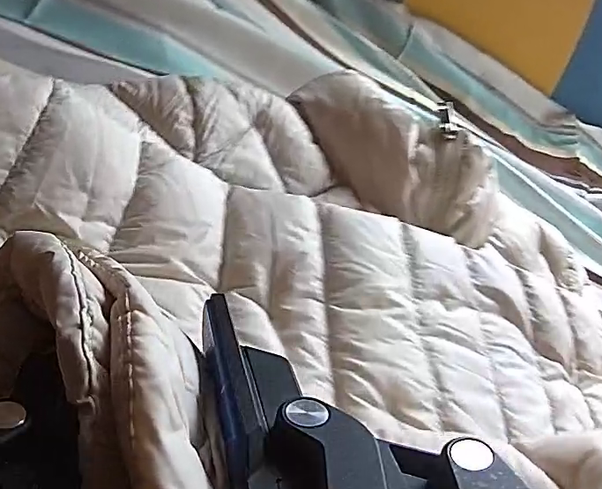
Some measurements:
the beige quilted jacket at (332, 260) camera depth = 239 millimetres
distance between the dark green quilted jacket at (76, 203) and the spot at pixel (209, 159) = no dark green quilted jacket visible
